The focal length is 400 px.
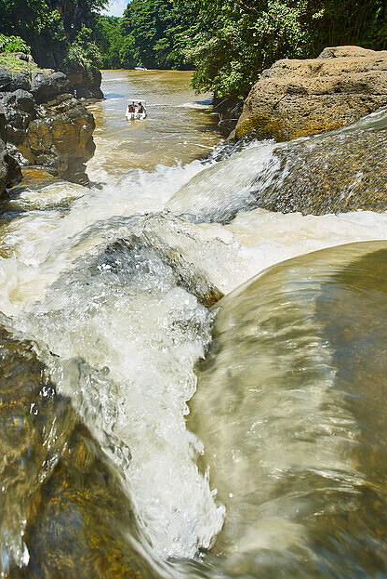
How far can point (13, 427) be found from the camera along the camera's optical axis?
1.43 meters

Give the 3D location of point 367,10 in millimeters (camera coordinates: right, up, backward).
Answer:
(4047, 6612, -9351)

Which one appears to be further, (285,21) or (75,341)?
(285,21)

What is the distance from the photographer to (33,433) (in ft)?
4.72

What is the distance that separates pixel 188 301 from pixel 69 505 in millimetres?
2096

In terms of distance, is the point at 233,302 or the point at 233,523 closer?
the point at 233,523

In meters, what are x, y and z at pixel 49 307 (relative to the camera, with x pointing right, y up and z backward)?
(-1.10, -0.12, -2.97)

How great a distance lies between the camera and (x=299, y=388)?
80.1 inches

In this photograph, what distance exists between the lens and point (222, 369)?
249 cm

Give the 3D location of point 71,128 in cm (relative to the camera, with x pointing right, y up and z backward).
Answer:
(-392, 517, -1194)

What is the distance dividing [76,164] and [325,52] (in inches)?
257

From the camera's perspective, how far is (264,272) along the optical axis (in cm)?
341

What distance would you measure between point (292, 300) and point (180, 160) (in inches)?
340

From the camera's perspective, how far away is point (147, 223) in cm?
440

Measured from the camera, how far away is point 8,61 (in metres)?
13.9

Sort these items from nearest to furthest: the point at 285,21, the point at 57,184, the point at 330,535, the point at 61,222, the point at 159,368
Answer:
the point at 330,535, the point at 159,368, the point at 61,222, the point at 57,184, the point at 285,21

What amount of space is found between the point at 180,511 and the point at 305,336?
1059 mm

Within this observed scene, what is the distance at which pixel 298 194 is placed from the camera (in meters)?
4.94

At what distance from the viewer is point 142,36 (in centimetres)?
5280

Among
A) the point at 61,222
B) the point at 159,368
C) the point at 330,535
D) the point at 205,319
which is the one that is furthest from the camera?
the point at 61,222

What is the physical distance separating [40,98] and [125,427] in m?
15.5

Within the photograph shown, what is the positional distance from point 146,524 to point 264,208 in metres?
4.13

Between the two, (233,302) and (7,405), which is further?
(233,302)
